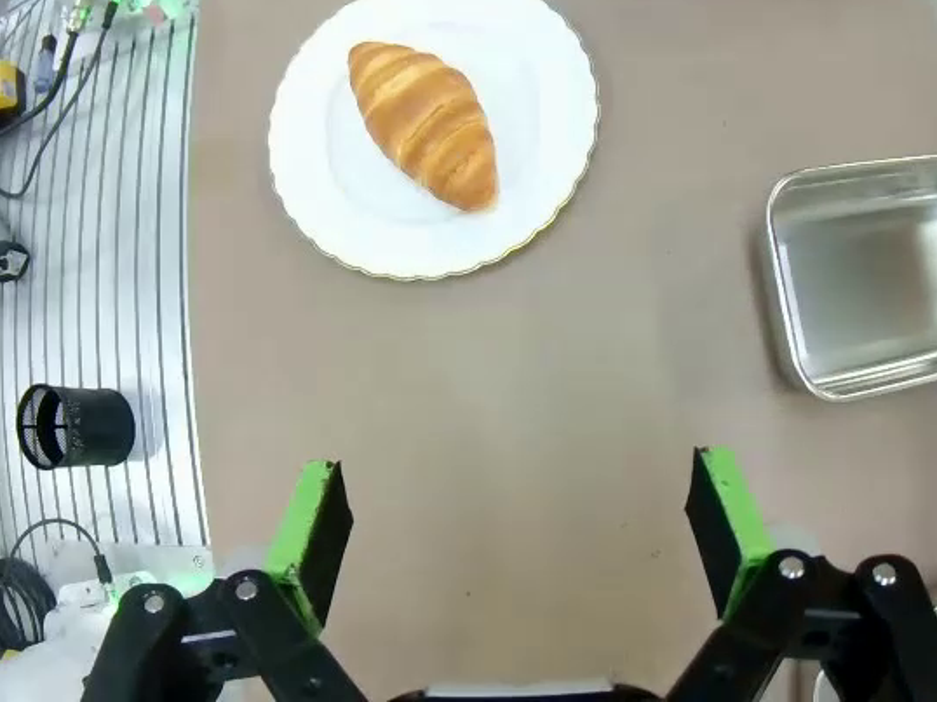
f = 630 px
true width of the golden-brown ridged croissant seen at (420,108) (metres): 0.065
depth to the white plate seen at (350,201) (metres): 0.398
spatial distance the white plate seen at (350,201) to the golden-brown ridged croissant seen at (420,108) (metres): 0.078
